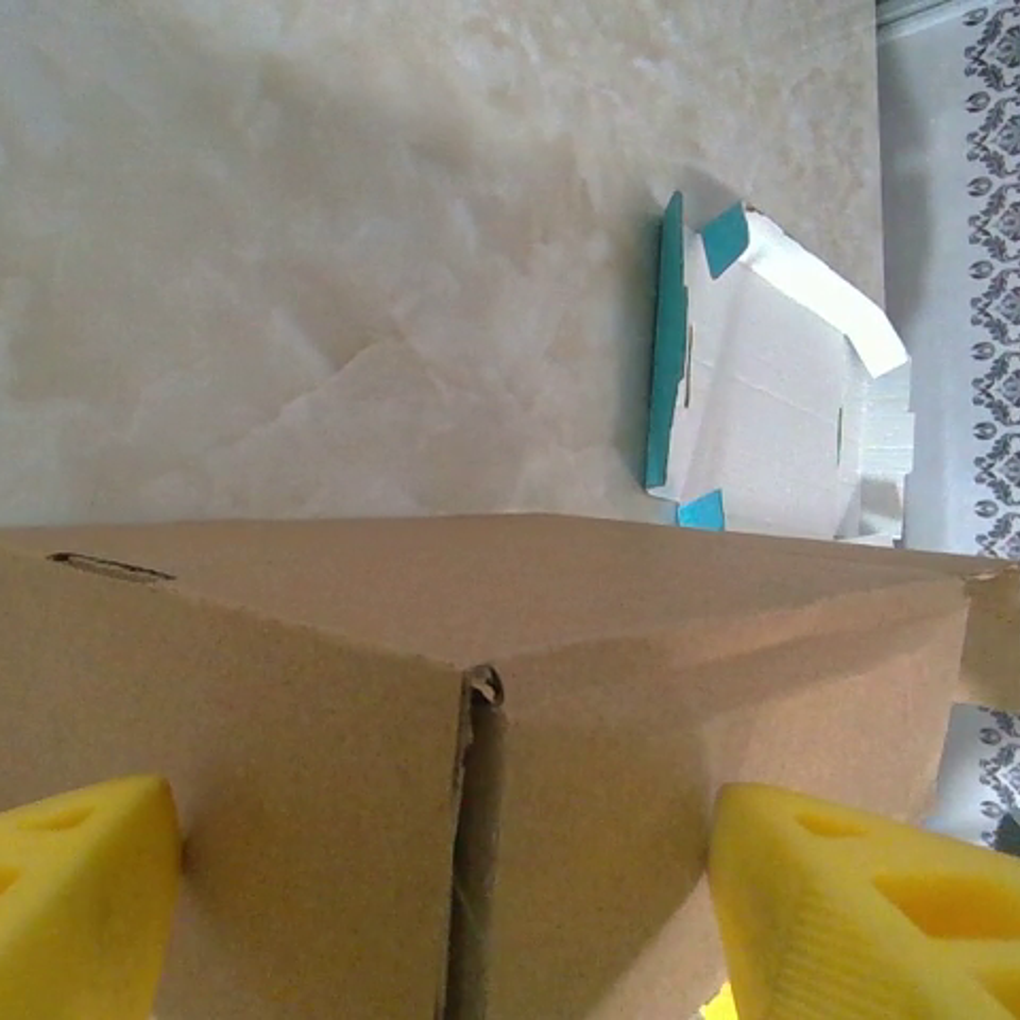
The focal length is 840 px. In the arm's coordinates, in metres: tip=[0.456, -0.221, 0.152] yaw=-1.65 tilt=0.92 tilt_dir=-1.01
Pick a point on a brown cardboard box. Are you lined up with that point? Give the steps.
Brown cardboard box: pixel (489, 717)
Going straight down, the gripper lands at: (443, 822)
Gap right in the image ≈ -0.015 m (measured in the arm's xy plane; from this camera angle, the point appears right of the landing spot)
Gap up in the image ≈ 0.016 m
Image right, in the arm's axes = (cos(yaw), sin(yaw)) = (cos(-1.65), sin(-1.65)) = (-0.079, -0.997)
Image up, in the arm's axes = (-sin(yaw), cos(yaw)) = (0.997, -0.079)
Move = gap right * image right + gap up * image up = -0.015 * (-0.079, -0.997) + 0.016 * (0.997, -0.079) = (0.017, 0.014) m
Goal = tip + move = (0.456, -0.221) + (0.017, 0.014) = (0.473, -0.207) m
Distance to move = sqrt(0.017^2 + 0.014^2) = 0.022 m
Lined up (within 0.02 m)? 0.022 >= 0.02, so no
